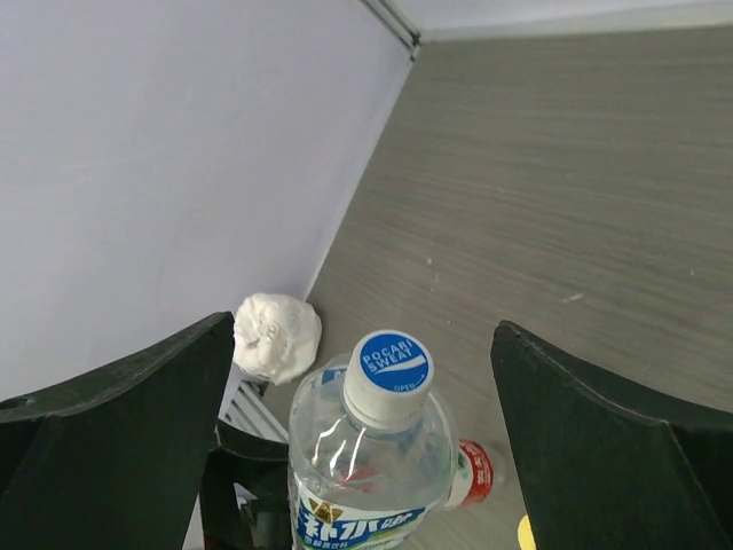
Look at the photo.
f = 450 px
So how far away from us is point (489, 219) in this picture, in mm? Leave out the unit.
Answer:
595
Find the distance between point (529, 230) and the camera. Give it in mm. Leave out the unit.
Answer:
553
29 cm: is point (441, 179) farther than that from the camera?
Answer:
Yes.
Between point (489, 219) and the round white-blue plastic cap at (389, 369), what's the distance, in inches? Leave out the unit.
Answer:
18.9
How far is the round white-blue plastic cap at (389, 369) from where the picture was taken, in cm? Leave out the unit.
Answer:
15.2
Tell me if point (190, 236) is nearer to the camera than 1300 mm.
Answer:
Yes.
